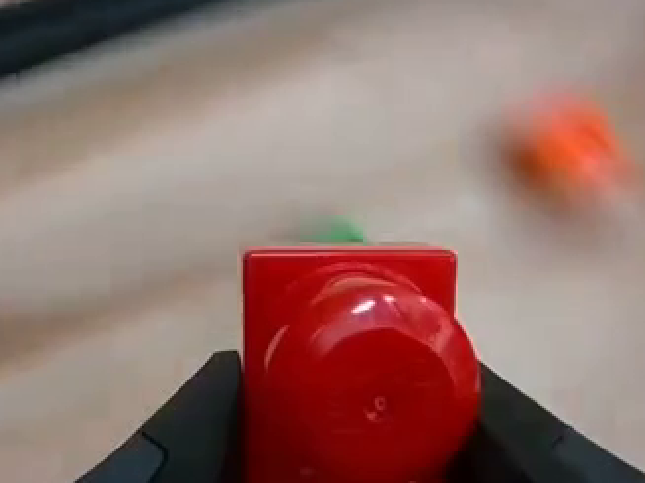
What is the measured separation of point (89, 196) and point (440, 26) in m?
0.160

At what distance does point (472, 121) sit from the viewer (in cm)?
27.2

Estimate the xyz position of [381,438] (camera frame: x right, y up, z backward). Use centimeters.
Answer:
(0.7, -2.3, -7.5)

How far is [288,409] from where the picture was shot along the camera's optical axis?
7.7 cm

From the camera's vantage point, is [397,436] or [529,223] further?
[529,223]

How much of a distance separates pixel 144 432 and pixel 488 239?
0.693 ft

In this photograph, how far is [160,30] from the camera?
9.59 inches

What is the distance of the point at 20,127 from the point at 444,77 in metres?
0.168

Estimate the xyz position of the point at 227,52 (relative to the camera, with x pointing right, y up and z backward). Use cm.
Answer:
(-3.7, 7.3, -24.9)

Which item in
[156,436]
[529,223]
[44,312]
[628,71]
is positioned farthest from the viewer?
[628,71]

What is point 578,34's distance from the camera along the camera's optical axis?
29.4 centimetres

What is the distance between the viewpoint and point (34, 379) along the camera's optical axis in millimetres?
208

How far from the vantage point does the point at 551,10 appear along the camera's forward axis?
29.3 cm

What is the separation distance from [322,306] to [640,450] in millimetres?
237

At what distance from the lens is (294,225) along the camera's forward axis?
24.3 centimetres

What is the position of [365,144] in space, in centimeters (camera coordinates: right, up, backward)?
(1.6, 3.8, -25.7)

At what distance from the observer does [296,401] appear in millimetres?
76

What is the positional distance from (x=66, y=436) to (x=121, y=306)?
0.048m

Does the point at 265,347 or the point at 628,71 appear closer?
the point at 265,347

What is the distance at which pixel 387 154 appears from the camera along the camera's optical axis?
25.9 cm

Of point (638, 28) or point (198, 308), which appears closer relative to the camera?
point (198, 308)

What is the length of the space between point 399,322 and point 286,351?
14 millimetres

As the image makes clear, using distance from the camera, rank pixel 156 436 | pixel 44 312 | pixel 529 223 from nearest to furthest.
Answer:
pixel 156 436, pixel 44 312, pixel 529 223
